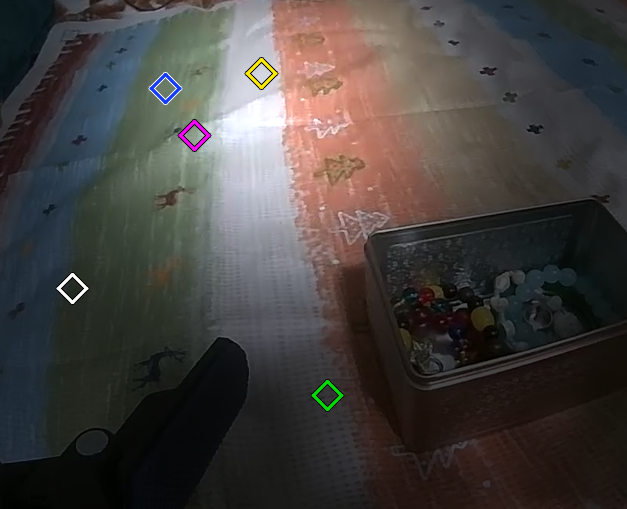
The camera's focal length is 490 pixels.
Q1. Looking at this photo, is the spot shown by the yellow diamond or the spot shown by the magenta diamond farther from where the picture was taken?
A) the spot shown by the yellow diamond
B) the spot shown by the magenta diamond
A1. A)

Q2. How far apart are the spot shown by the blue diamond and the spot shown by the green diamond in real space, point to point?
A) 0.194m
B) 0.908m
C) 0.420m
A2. C)

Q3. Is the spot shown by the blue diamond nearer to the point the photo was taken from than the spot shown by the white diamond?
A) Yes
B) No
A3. B)

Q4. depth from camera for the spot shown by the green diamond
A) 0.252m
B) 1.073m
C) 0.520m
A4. A)

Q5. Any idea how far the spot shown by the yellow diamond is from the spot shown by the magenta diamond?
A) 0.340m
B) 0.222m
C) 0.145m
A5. C)

